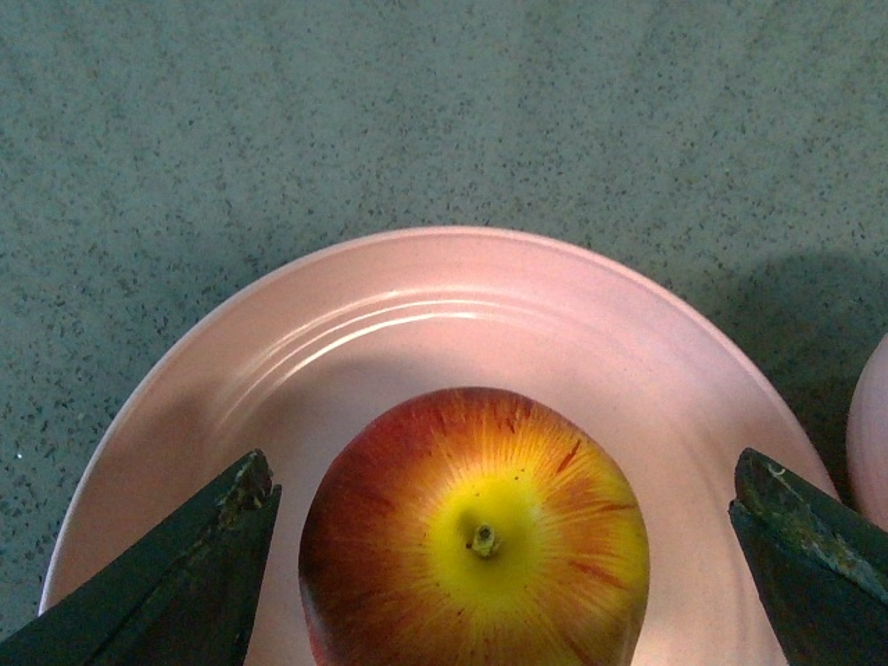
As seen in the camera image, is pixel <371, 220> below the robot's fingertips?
No
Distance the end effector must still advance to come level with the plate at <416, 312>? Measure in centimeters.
8.4 centimeters
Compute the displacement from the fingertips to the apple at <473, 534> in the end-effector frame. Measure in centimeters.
Left 0.4 centimeters, down 0.7 centimeters, back 1.2 centimeters
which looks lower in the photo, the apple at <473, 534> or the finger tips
The apple at <473, 534>
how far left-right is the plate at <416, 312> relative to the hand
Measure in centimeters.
Left 1.8 centimeters
